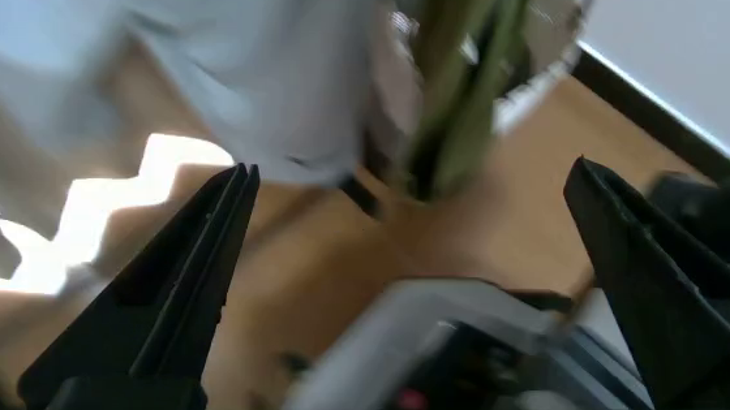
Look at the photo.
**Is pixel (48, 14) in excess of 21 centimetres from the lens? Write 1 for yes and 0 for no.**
1

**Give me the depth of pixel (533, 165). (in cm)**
103.7 centimetres.

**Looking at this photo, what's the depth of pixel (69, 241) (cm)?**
84.4 centimetres.

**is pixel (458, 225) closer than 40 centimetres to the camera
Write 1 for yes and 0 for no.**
0

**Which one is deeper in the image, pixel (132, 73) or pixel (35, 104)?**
Pixel (132, 73).

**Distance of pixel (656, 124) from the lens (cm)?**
114.7 centimetres.

